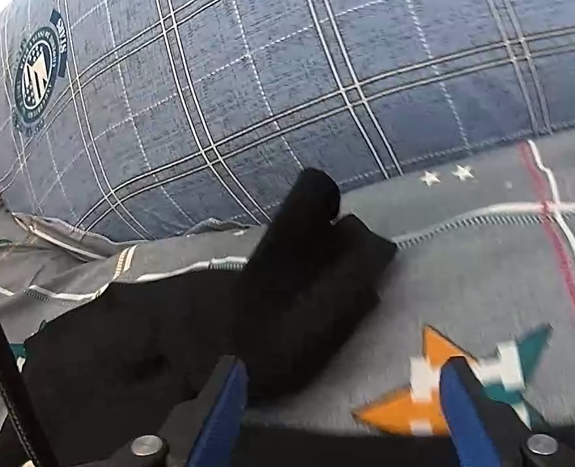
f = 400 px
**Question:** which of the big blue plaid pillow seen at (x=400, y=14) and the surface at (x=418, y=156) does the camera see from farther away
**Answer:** The surface at (x=418, y=156)

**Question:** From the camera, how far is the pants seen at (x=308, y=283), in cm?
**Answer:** About 22.2 cm

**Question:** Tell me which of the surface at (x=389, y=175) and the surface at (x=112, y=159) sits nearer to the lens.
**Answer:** The surface at (x=389, y=175)

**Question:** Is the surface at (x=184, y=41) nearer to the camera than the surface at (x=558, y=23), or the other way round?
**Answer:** The surface at (x=558, y=23)

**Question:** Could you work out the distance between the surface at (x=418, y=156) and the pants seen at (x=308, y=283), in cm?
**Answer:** About 20.7 cm

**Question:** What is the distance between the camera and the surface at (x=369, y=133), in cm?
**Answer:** About 36.4 cm

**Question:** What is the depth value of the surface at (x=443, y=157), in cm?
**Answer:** About 35.7 cm

